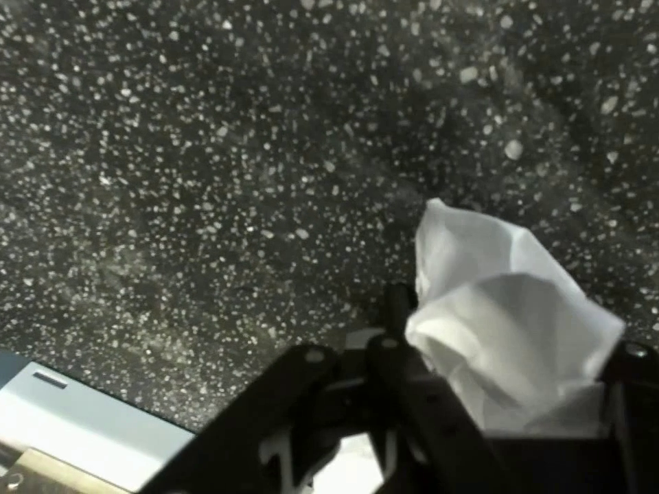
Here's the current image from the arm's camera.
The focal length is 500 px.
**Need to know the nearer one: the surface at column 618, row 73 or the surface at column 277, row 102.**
The surface at column 618, row 73.

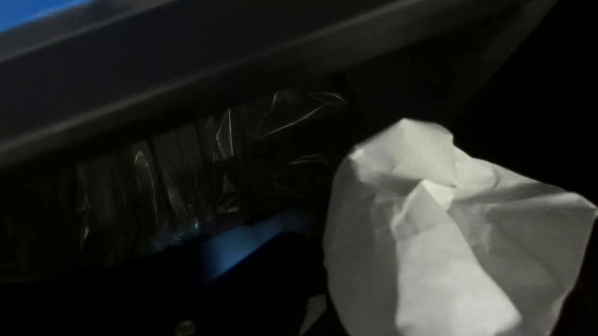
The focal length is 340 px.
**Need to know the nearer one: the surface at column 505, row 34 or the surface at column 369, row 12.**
The surface at column 369, row 12.

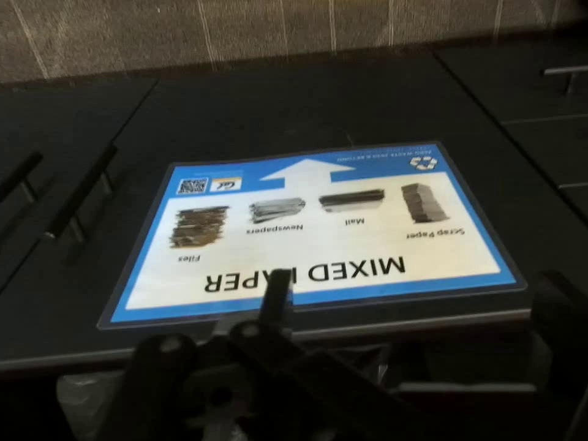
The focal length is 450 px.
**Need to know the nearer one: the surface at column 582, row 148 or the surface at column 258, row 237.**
The surface at column 258, row 237.

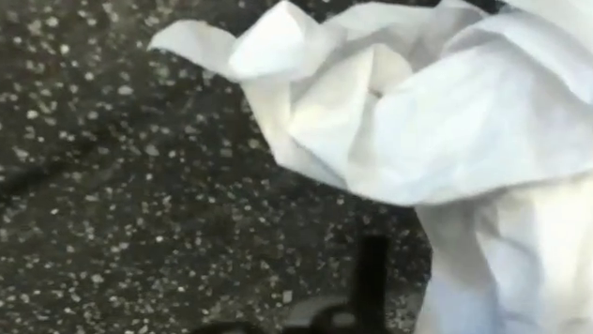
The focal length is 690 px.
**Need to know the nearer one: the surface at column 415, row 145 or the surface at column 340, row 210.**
The surface at column 415, row 145.

